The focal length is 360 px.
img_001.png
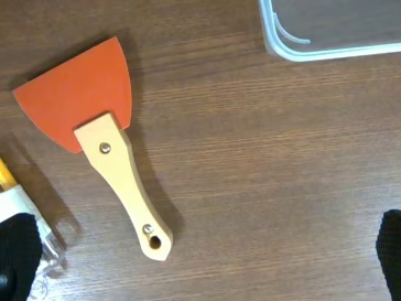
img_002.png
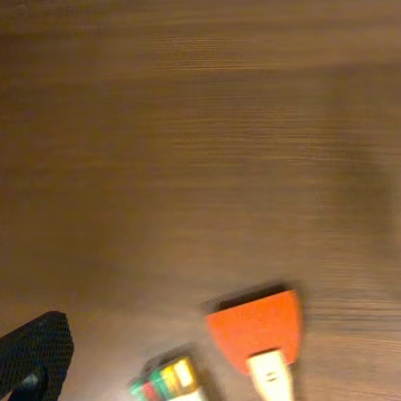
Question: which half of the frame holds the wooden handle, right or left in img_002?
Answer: Right

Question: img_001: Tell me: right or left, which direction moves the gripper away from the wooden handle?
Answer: Right

